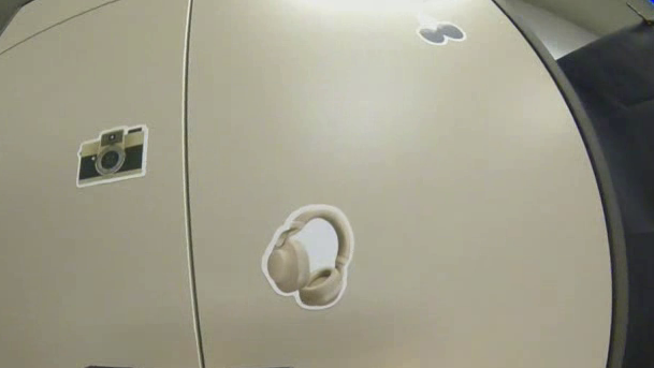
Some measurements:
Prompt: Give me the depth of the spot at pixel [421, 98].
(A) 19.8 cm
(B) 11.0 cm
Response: A

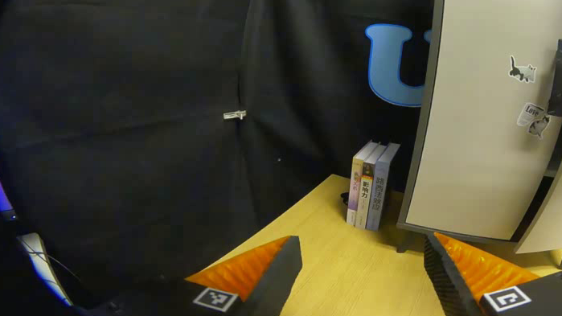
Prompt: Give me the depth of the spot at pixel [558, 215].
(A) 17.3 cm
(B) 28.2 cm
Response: B

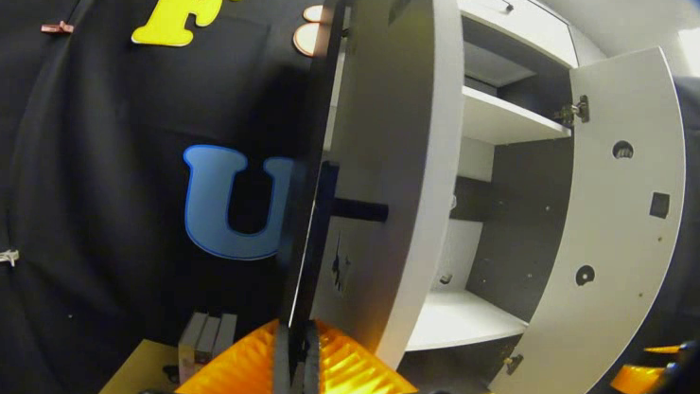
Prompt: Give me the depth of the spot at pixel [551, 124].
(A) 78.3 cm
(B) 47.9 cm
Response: B

